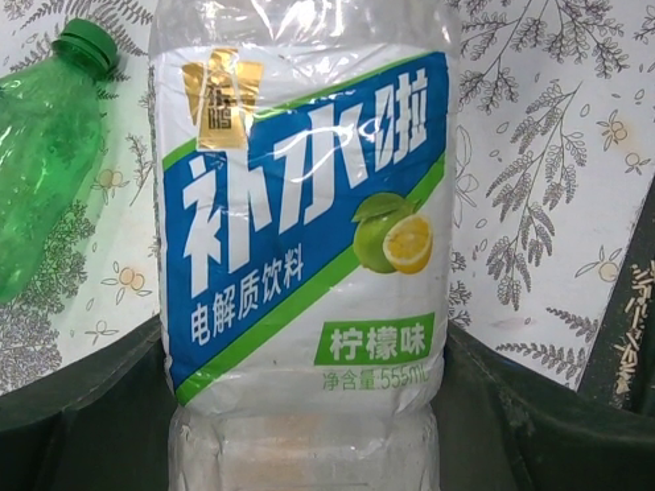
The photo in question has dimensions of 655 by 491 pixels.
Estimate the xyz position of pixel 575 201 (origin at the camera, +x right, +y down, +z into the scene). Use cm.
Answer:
(11.2, -2.0, 23.7)

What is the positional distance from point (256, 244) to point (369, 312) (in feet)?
0.080

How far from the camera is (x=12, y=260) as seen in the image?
0.826 feet

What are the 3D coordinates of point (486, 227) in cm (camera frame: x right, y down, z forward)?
(7.4, -0.8, 24.4)

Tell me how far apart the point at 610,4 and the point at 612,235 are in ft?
0.365

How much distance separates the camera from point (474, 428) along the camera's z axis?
0.096 meters

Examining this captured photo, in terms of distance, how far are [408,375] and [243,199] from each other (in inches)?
1.81

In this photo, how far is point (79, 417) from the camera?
73mm

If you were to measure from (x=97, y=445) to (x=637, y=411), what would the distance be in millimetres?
227

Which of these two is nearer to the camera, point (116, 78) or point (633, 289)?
point (633, 289)

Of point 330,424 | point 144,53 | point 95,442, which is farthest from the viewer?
point 144,53

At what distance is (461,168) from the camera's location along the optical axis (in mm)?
252

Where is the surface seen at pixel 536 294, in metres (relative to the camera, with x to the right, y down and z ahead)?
(0.094, 0.022, 0.234)

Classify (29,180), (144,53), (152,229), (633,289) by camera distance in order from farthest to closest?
(144,53) → (152,229) → (29,180) → (633,289)

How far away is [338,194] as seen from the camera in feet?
0.311

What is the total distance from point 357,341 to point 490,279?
0.158m

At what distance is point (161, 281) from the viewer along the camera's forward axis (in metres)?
0.102

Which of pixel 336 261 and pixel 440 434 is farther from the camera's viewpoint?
pixel 440 434

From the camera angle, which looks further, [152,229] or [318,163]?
[152,229]

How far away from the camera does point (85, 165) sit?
11.28 inches

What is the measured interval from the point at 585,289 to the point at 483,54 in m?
0.123

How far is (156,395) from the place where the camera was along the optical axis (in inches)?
4.24

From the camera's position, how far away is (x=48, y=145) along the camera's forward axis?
0.860ft
